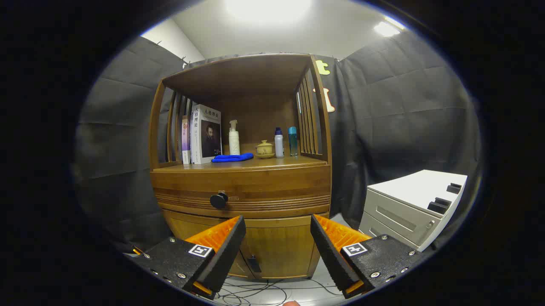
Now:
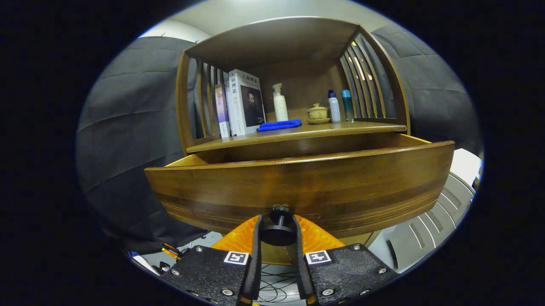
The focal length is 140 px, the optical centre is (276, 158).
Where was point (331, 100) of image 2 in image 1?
[277, 137]
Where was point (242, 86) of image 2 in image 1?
[203, 121]
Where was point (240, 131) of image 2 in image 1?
[197, 161]
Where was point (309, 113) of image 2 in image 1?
[256, 149]
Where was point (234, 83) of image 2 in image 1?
[196, 117]
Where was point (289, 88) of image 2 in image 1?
[248, 121]
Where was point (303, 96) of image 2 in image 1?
[257, 130]
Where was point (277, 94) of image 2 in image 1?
[232, 130]
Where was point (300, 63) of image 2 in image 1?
[260, 100]
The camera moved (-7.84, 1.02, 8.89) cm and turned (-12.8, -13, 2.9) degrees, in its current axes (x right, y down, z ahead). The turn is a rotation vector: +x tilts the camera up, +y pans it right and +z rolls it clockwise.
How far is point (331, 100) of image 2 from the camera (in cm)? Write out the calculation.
In image 1: (277, 137)
Lens distortion: too large to triangulate
Depth ~ 43.1 cm
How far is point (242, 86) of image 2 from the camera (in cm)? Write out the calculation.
In image 1: (203, 121)
Lens distortion: too large to triangulate
Depth ~ 41.6 cm
